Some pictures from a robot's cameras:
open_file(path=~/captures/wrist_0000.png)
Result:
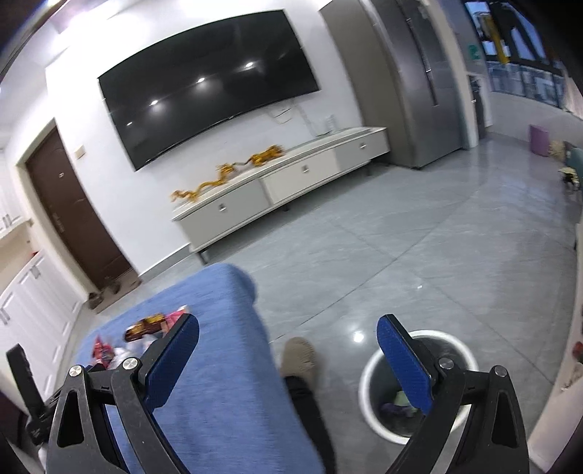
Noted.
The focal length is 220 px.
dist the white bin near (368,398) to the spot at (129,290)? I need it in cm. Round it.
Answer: around 208 centimeters
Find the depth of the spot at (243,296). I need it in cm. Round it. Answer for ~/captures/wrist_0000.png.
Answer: around 44 centimeters
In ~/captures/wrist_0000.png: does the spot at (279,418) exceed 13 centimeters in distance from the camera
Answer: yep
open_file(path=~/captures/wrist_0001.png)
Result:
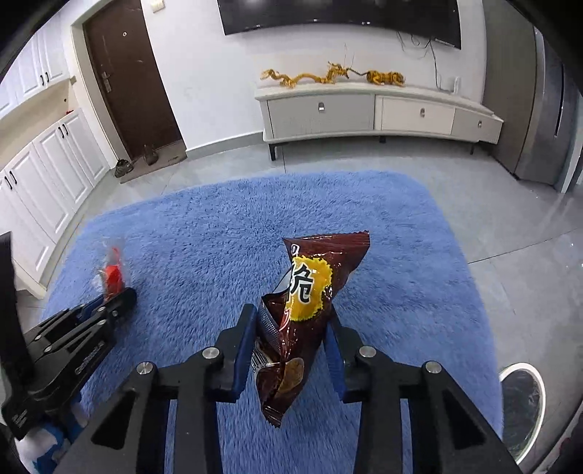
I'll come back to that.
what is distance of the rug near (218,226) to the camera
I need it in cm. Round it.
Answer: around 22 centimeters
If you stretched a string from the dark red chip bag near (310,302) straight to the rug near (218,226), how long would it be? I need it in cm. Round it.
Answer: around 15 centimeters
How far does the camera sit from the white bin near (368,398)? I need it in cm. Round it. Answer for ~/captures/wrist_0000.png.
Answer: around 34 centimeters
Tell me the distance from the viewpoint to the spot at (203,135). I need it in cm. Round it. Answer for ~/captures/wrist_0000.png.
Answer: around 137 centimeters
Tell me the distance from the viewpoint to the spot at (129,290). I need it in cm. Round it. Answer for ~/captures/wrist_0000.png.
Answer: around 166 centimeters
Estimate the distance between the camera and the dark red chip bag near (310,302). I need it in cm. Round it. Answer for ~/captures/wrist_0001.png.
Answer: around 10 centimeters
